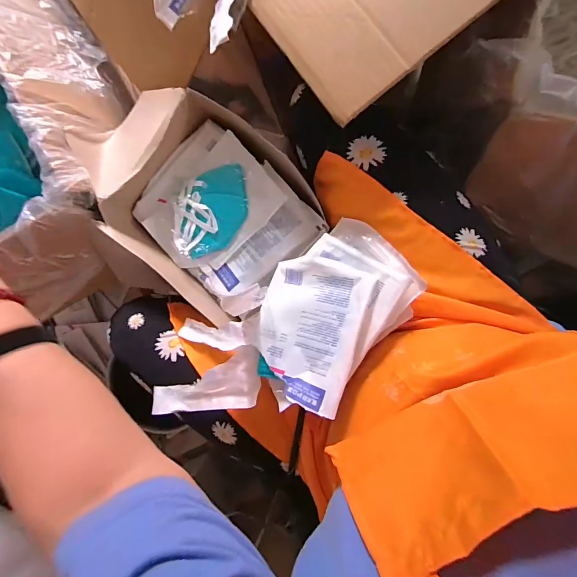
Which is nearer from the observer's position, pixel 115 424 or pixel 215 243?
pixel 115 424

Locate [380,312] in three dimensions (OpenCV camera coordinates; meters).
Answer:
(0.099, 0.026, 0.372)

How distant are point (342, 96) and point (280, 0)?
5.02 inches

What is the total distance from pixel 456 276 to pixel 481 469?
0.767 feet

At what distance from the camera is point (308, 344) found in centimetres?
38.0

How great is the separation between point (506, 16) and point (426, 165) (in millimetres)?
162

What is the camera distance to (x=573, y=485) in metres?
0.18

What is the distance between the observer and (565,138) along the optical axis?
1.238 feet

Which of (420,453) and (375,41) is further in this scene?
(375,41)

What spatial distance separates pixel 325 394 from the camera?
0.35 metres

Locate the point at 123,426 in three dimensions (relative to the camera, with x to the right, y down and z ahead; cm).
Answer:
(-13.2, 11.0, 27.6)

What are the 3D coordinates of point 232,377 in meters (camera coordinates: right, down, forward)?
(-0.066, 0.105, 0.411)

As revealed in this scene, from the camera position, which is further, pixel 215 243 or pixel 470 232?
pixel 215 243

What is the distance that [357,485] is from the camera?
27.2cm

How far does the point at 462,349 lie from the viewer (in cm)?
34.3

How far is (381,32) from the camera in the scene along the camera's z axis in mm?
347

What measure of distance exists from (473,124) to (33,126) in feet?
1.75

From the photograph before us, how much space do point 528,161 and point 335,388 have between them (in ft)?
1.16

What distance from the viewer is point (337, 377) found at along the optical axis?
13.81 inches

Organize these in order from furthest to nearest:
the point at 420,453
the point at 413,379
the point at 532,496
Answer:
the point at 413,379
the point at 420,453
the point at 532,496

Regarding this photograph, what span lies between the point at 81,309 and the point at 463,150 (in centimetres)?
99.4

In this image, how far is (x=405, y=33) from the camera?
34.2cm

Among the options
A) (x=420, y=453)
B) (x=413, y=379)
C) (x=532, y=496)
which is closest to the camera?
(x=532, y=496)
